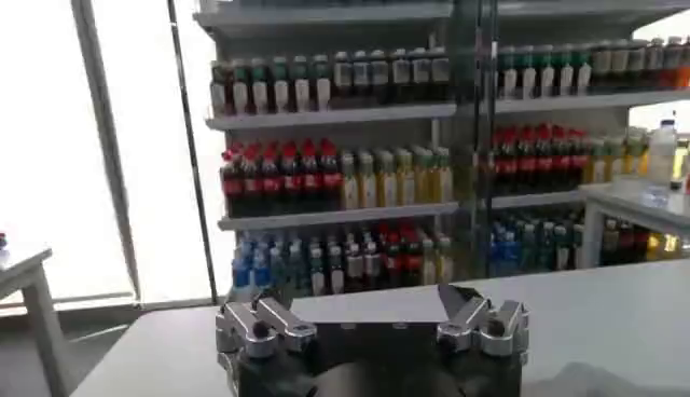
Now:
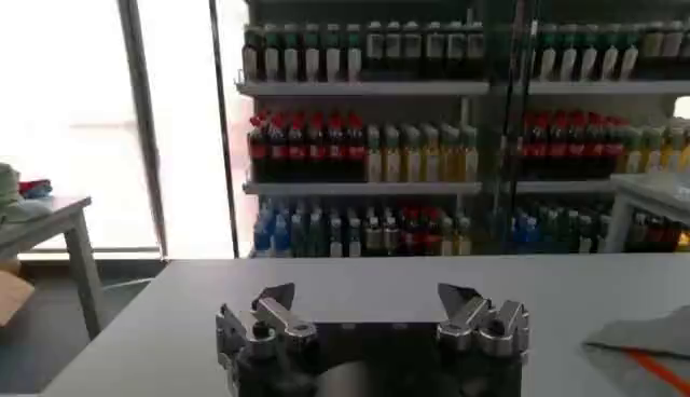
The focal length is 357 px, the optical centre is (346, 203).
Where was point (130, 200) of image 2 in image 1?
[100, 243]
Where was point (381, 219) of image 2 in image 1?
[361, 245]
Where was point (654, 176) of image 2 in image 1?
[620, 184]
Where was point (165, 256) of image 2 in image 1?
[139, 301]
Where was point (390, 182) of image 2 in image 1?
[368, 208]
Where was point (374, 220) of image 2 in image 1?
[355, 247]
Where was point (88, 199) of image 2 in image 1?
[49, 250]
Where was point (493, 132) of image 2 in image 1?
[464, 151]
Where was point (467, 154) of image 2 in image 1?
[441, 175]
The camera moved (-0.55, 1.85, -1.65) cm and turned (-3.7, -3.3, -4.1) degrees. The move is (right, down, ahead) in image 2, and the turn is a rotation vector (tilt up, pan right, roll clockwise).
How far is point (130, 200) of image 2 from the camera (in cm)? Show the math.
Match in image 1: (100, 243)
Lens distortion: small
Without the rotation = (100, 243) rotated by (3.7, 3.3, 4.1) degrees = (129, 203)
Disparity in y = 203 - 200 = 3 px, too small to triangulate
Depth by eye ≈ 204.6 cm
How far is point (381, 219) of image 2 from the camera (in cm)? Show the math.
Match in image 1: (361, 245)
Lens distortion: small
Without the rotation = (361, 245) rotated by (3.7, 3.3, 4.1) degrees = (379, 224)
Disparity in y = 224 - 219 = 5 px, too small to triangulate
Depth by eye ≈ 142.7 cm
